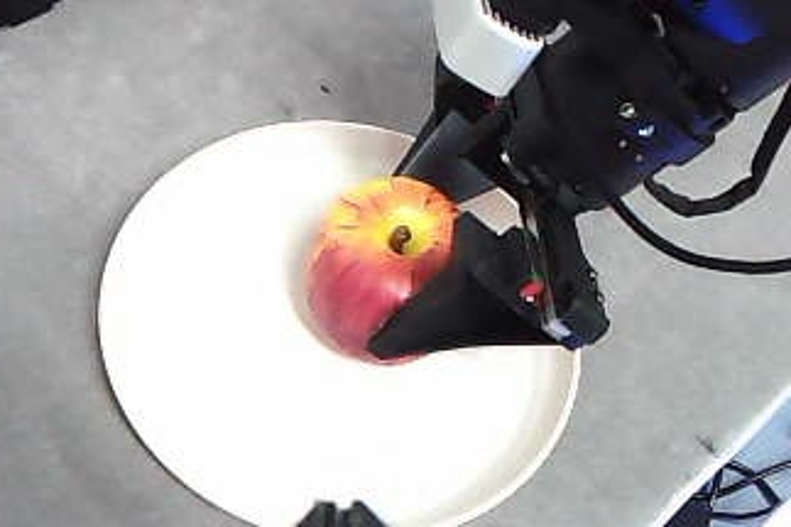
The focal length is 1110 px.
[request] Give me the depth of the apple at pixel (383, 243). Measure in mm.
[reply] 437 mm
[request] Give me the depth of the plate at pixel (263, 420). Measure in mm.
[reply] 451 mm
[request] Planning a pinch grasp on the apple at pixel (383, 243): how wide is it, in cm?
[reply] 4.9 cm
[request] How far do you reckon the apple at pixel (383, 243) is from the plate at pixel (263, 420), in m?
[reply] 0.087 m
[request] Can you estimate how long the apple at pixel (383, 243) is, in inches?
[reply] 3.0 in
